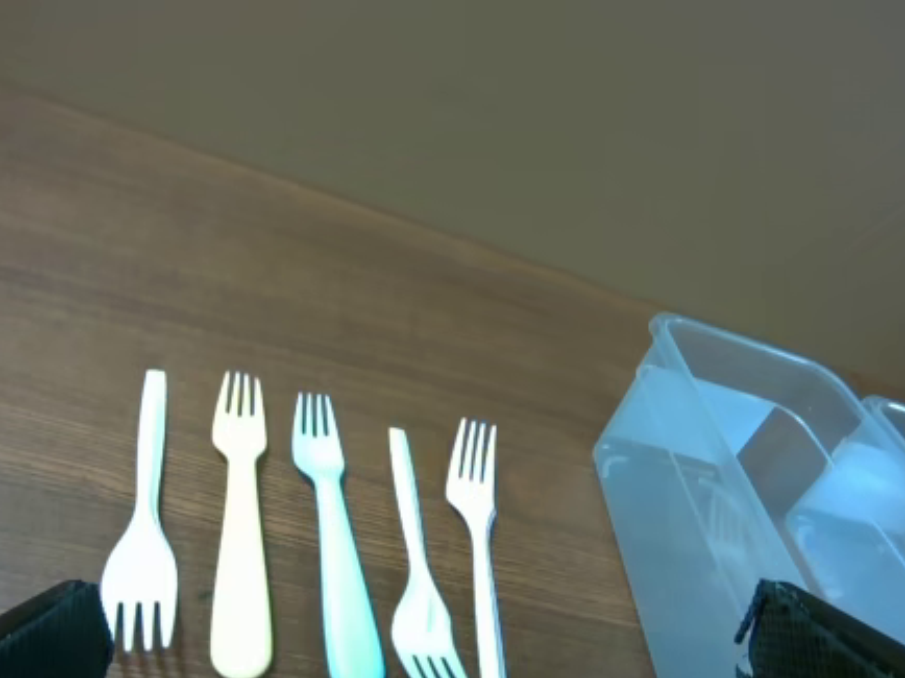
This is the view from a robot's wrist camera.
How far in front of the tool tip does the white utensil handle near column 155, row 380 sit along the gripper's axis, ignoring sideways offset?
0.234 meters
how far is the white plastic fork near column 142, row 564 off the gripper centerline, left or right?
0.111 meters left
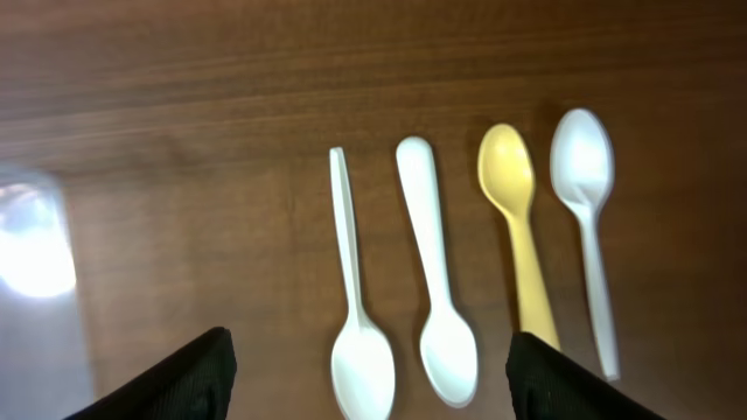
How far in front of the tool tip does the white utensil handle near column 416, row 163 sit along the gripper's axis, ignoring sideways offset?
0.153 meters
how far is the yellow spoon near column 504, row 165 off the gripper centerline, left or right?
0.080 meters right
